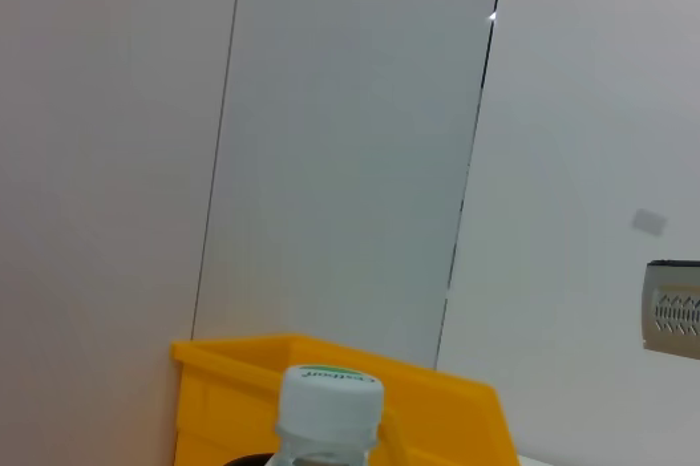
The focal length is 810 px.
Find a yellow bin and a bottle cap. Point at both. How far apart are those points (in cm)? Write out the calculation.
Yellow bin: pixel (446, 454), depth ~ 58.4 cm
Bottle cap: pixel (328, 402), depth ~ 23.1 cm
Offset in the image plane ~ 11.6 cm
Depth offset = 58.4 - 23.1 = 35.3 cm
Distance = sqrt(offset in the image plane**2 + depth offset**2) = sqrt(11.6**2 + 35.3**2) = 37.2 cm
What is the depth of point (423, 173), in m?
0.813
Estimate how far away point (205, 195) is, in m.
0.553
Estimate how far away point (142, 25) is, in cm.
48.5
